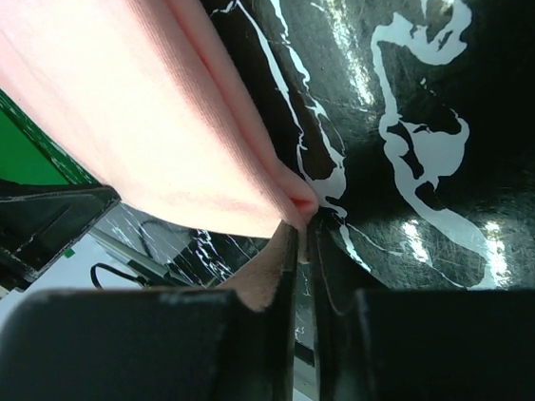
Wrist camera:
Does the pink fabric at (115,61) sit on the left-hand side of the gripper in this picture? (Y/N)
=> Y.
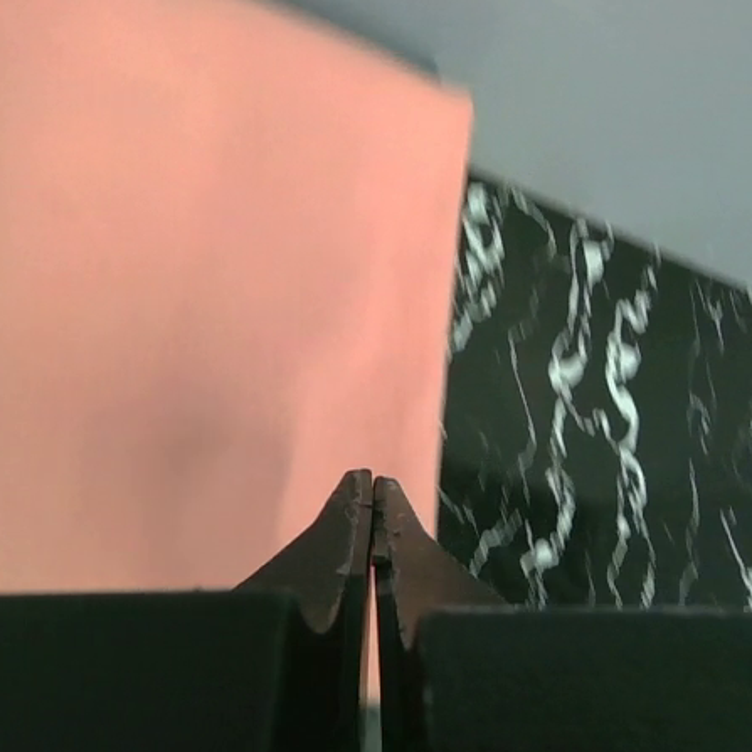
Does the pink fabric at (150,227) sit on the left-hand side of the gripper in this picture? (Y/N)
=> Y.
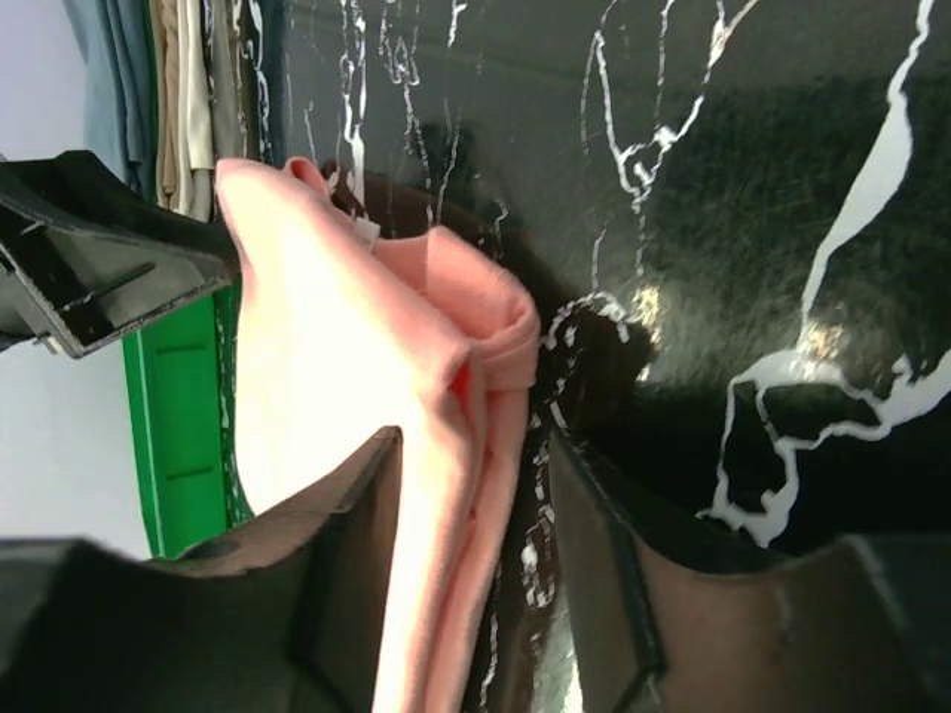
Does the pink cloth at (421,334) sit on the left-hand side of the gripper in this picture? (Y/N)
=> Y.
